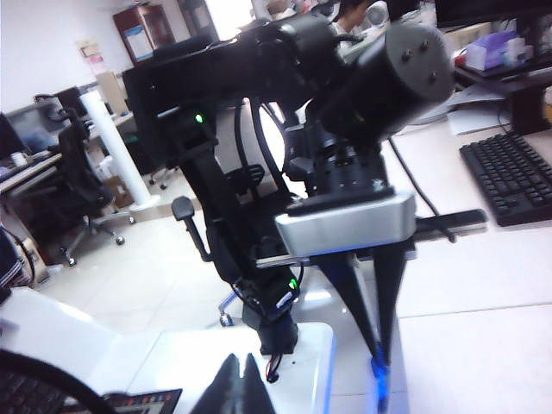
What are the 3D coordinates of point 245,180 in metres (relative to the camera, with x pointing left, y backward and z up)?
(0.171, -1.874, 0.120)

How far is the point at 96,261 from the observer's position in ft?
9.99

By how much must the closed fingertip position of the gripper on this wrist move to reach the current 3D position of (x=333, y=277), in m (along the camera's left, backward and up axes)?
(-0.045, -0.174, -0.012)

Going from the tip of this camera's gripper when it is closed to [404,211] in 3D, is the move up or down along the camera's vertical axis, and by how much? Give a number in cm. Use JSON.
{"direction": "up", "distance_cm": 3.4}

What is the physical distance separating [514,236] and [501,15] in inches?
30.71

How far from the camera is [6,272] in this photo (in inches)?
91.63

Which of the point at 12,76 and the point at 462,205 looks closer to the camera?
the point at 462,205

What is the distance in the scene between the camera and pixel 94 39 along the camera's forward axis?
4.14 m

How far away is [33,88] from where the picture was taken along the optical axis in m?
3.55

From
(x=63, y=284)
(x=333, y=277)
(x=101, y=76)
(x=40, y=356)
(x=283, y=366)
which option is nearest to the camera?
(x=333, y=277)

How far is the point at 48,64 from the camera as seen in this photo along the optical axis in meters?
3.69

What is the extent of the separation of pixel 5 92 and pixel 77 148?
0.86 m

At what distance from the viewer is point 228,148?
186.1 cm

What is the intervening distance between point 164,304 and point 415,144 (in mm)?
1650

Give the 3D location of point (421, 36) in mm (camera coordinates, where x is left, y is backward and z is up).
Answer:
(-92, -259, 111)

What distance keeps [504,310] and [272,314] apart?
32.7cm

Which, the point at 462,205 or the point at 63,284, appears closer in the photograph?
the point at 462,205

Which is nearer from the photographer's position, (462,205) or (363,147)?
(363,147)

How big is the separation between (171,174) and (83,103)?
1.16m

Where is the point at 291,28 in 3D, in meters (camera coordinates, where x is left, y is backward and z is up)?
(-0.008, -0.293, 0.132)

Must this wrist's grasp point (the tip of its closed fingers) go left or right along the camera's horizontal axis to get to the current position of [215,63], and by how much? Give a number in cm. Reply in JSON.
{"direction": "left", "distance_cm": 5.4}

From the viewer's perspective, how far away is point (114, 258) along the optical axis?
9.813 ft

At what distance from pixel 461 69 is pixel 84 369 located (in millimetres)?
1356

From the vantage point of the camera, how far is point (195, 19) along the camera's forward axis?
4571 millimetres

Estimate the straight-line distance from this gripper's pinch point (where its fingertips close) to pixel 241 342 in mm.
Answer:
594

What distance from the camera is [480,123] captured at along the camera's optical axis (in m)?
1.15

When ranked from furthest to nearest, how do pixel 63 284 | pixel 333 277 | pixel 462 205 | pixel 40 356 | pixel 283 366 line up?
pixel 63 284 → pixel 462 205 → pixel 40 356 → pixel 283 366 → pixel 333 277
